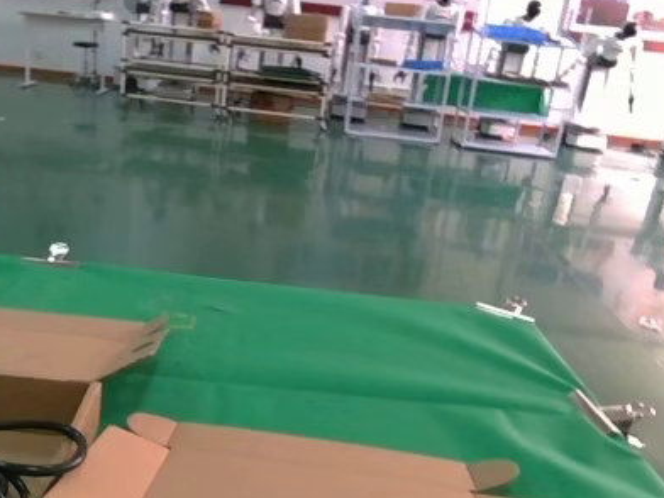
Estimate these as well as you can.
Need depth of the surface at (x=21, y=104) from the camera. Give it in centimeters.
530.4
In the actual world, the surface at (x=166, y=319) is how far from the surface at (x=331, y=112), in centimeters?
538.4
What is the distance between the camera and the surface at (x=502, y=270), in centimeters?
337.6
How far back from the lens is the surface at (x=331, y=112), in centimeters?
592.3
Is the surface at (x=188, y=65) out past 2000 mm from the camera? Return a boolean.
True
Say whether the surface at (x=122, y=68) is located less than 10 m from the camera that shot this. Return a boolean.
True
